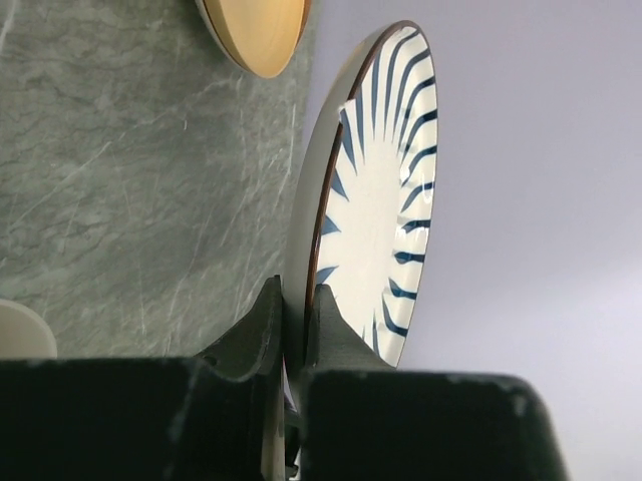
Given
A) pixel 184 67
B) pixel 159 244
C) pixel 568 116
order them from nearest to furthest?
1. pixel 184 67
2. pixel 159 244
3. pixel 568 116

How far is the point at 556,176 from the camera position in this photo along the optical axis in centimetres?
52.3

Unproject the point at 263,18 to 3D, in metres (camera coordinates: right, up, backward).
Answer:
(-0.054, 0.217, -0.376)

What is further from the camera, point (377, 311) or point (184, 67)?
point (184, 67)

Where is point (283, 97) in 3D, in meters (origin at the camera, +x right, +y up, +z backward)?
(-0.047, 0.190, -0.510)

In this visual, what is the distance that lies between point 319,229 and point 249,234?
42.3 centimetres

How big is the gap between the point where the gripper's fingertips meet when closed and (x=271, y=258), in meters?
0.464

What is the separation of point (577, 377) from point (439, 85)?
0.479 meters

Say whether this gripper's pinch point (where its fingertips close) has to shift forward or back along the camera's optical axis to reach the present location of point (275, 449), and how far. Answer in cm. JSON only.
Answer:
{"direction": "back", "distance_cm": 7.6}

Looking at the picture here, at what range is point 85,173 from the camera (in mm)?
281

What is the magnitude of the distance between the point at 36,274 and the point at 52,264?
0.040 ft

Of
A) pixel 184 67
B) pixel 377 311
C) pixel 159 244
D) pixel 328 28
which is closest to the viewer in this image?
pixel 377 311

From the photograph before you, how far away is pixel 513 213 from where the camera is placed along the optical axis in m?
0.557

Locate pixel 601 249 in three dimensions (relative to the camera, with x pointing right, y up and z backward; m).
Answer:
(0.382, -0.008, -0.527)

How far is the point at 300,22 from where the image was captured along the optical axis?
0.419m

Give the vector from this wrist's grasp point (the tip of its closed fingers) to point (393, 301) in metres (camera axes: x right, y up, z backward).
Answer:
(0.054, -0.020, -0.104)

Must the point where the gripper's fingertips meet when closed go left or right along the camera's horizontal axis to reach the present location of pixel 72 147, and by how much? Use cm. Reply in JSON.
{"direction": "left", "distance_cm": 16.4}

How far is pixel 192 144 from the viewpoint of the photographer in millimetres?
377

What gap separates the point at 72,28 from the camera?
0.808 feet

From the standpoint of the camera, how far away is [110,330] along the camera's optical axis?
1.127 feet

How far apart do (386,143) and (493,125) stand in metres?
0.408

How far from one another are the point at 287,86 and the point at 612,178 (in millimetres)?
437

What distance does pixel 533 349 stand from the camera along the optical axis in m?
0.599

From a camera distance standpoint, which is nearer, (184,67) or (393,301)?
(393,301)

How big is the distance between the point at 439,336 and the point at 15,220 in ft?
1.935

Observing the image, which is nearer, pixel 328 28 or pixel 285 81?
pixel 285 81

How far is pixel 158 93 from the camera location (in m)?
0.322
